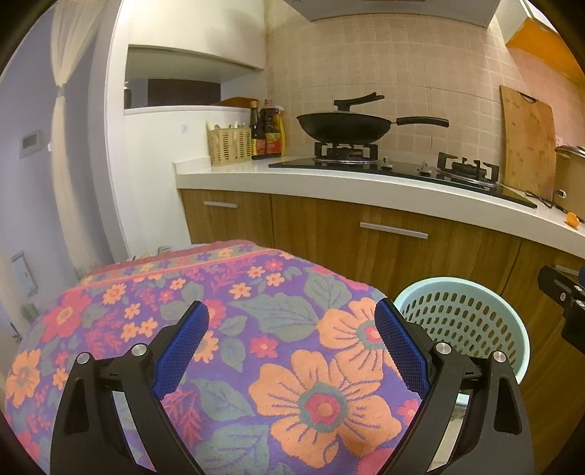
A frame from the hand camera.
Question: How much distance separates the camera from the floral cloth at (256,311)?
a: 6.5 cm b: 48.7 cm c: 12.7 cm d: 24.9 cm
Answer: d

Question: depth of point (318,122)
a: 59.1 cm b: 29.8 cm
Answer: a

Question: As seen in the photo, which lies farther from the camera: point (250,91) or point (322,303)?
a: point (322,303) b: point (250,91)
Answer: b

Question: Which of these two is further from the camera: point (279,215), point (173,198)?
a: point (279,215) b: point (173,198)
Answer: b

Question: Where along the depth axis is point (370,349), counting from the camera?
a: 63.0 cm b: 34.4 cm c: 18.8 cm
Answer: c

